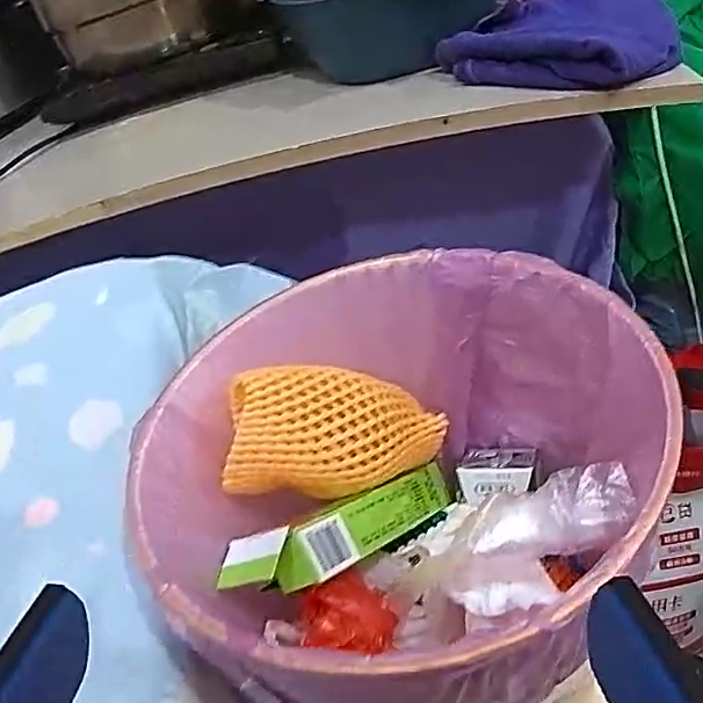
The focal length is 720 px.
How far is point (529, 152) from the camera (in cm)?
61.8
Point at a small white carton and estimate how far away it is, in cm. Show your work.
Location: (498, 471)
Edge pixels: (459, 481), (535, 466)
Apparent span = sqrt((535 - 459)^2 + (481 - 466)^2) = 77 px
Physical span: about 4.5 cm
Distance = focal length * physical span / apparent span = 720 * 4.5 / 77 = 42.1 cm
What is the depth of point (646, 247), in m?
0.68
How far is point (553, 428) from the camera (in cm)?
40.8
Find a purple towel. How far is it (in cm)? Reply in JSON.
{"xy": [566, 40], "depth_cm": 46.7}
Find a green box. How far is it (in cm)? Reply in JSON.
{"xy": [334, 528], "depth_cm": 34.2}
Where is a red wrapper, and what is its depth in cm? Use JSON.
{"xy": [345, 613], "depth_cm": 32.6}
